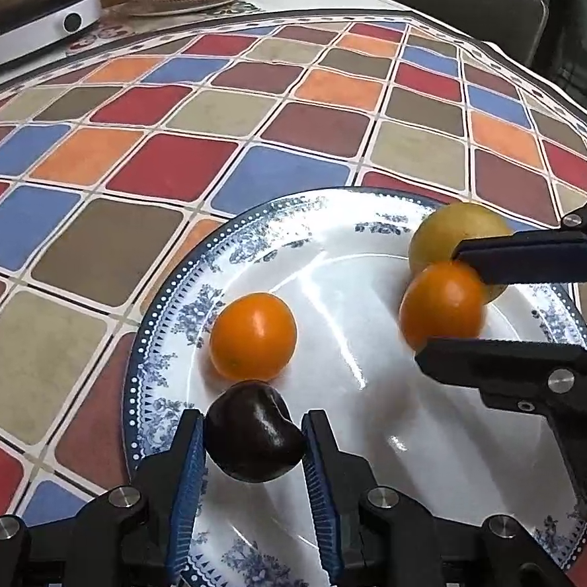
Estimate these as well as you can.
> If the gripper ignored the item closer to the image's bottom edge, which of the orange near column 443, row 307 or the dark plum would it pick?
The orange.
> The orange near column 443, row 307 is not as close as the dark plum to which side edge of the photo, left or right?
Left.
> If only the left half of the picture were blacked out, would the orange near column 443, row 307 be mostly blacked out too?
No.
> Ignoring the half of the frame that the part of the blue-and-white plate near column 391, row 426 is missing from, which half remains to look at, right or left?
Right.
